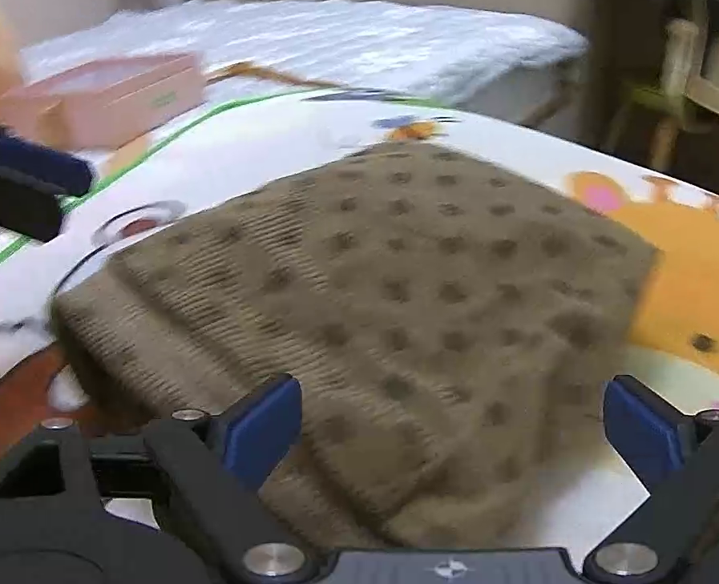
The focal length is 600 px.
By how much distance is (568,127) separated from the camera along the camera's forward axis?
1426 millimetres

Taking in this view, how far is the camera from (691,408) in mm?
236

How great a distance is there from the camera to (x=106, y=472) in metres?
0.087

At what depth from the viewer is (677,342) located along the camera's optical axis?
0.274 metres

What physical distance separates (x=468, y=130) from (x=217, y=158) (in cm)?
23.0

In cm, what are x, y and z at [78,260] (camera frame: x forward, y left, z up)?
(37.1, 19.0, 1.7)

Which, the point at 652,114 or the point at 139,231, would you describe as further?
the point at 652,114

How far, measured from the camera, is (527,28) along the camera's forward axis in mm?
1139

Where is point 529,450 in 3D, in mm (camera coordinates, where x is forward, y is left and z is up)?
(177, -52, -50)

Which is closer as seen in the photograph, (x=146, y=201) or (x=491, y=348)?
(x=491, y=348)

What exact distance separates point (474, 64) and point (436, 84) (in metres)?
0.127

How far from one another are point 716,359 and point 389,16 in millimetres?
1237

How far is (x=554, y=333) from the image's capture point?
191 mm

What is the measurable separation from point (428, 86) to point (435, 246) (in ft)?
2.114

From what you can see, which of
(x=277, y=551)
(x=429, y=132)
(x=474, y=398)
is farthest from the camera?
(x=429, y=132)

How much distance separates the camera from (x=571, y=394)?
0.185 metres

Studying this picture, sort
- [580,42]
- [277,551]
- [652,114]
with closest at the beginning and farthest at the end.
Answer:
[277,551], [580,42], [652,114]

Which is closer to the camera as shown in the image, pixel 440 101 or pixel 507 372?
pixel 507 372

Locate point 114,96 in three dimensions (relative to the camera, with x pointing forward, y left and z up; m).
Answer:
(0.571, 0.265, 0.197)

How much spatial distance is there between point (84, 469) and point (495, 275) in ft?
0.530

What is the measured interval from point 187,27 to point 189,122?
2.873 ft

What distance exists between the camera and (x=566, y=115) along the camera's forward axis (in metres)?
1.386

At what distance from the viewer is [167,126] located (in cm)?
65.2
